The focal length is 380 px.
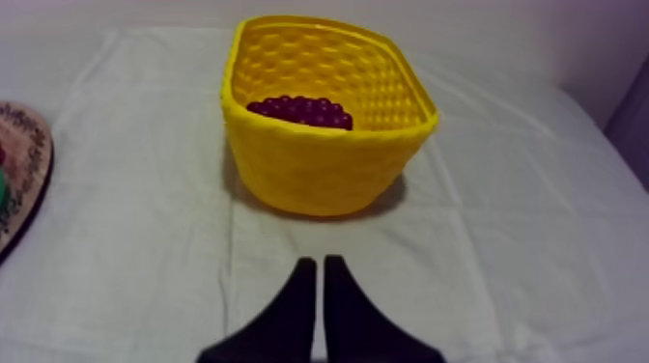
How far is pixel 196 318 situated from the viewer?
0.249 metres

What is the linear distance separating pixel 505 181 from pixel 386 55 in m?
0.210

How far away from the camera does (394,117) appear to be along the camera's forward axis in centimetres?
38.2

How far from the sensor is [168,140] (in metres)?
0.371

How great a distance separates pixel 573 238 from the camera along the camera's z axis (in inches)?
15.08

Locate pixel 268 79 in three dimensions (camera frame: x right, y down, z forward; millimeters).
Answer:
(-79, -124, 435)

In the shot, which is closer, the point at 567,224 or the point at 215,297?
the point at 215,297

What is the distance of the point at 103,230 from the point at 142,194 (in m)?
0.052

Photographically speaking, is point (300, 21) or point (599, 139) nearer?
point (300, 21)

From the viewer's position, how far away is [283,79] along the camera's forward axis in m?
0.444

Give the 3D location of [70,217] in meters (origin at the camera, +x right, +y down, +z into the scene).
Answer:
(-0.241, 0.032, 0.279)

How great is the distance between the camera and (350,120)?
38.4 cm

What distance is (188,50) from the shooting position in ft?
1.680

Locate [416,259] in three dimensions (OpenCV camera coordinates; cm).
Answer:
(7.3, 6.8, 32.6)

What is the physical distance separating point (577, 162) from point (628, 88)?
49.4 cm

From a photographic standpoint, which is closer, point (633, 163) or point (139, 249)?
point (139, 249)

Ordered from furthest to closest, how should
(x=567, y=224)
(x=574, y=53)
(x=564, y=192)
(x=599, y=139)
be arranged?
(x=574, y=53), (x=599, y=139), (x=564, y=192), (x=567, y=224)

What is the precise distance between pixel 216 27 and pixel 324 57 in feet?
0.876

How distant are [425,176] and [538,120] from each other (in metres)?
0.315

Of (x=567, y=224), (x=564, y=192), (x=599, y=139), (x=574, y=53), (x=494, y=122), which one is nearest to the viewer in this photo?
(x=567, y=224)

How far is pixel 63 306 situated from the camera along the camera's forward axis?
0.731 ft

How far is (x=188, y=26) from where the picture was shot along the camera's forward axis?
57.1cm

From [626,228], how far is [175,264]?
56.8 centimetres
